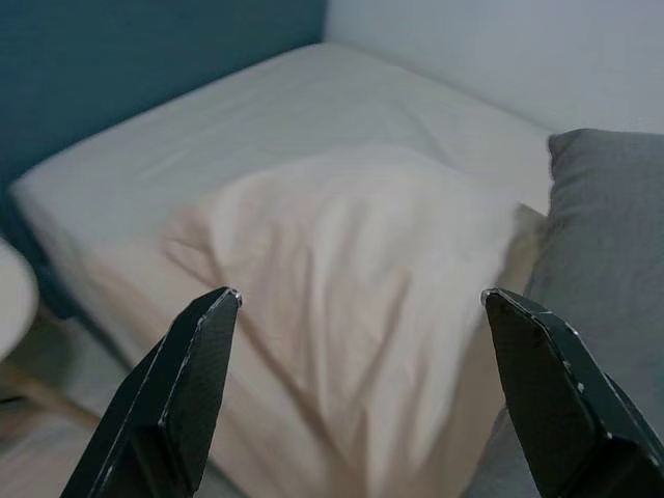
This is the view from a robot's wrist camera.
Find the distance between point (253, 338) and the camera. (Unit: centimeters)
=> 46.2
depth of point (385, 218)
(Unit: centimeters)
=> 42.7
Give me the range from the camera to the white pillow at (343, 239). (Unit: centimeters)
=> 42.1
